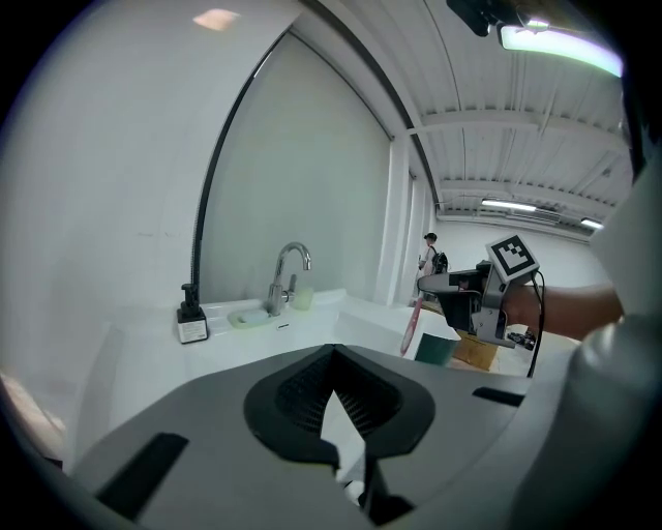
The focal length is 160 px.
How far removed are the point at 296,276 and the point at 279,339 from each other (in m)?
0.234

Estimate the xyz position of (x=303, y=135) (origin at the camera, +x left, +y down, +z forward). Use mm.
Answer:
(158, -733, 727)

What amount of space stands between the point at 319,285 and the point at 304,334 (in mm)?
448

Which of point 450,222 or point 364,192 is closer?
point 364,192

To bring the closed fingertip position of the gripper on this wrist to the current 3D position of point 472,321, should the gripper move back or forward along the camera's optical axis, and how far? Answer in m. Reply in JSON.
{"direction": "forward", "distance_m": 0.075}

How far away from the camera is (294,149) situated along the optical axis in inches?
27.80

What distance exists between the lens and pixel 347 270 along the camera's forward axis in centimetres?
121.8

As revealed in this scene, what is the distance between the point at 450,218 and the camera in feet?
12.502

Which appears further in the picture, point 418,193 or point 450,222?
point 450,222

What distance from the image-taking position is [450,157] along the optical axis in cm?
205.5

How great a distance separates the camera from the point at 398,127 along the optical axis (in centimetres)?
148.4

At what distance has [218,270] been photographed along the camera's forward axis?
53.4 centimetres

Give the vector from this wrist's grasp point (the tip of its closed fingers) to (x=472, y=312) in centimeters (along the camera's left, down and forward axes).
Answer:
(-20.8, 2.0, 7.7)

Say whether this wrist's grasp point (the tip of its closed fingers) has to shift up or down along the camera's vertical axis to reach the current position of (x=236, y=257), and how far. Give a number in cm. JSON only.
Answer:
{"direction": "up", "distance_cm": 8.4}

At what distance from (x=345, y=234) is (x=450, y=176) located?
129.41 inches

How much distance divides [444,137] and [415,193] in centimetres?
106.5

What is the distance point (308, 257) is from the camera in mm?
452

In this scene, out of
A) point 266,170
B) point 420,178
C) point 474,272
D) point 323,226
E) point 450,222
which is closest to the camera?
point 474,272

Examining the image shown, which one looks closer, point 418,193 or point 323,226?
point 323,226

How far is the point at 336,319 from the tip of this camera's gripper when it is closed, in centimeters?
62.1

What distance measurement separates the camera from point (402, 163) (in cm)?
160.3

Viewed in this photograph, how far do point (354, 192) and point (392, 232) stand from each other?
2.371 feet

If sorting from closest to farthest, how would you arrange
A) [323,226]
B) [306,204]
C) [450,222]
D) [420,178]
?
[306,204] → [323,226] → [420,178] → [450,222]

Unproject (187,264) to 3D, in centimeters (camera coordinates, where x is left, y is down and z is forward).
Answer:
(39.8, 0.0, 34.2)

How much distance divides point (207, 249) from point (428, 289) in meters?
0.687

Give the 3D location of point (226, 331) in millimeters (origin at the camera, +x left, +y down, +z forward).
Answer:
(286, 182, 357)

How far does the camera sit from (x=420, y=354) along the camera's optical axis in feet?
2.727
